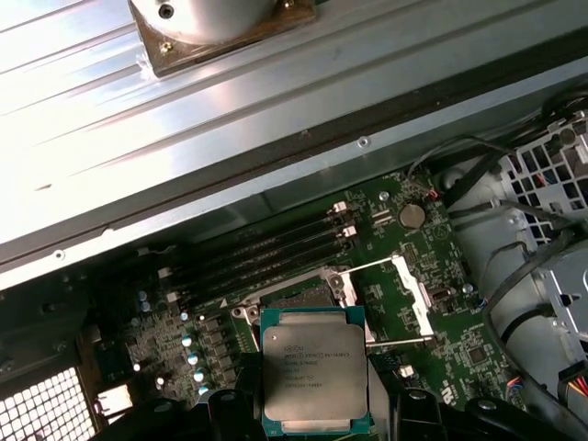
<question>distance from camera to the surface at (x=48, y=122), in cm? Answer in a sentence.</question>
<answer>Measured from the camera, the surface at (x=48, y=122) is 32.7 centimeters away.</answer>
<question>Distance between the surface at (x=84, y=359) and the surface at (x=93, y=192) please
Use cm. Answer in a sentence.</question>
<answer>Taking depth into account, the surface at (x=84, y=359) and the surface at (x=93, y=192) are 14.1 centimeters apart.</answer>
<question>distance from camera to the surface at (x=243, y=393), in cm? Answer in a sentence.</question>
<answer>The surface at (x=243, y=393) sits 11.1 centimeters from the camera.</answer>
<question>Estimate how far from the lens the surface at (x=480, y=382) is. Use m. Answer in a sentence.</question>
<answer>From the viewpoint of this photo, the surface at (x=480, y=382) is 0.288 meters away.</answer>
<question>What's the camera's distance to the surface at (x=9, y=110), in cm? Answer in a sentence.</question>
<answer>The estimated depth of the surface at (x=9, y=110) from the camera is 32.9 centimeters.</answer>
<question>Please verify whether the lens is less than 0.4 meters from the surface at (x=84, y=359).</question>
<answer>yep</answer>
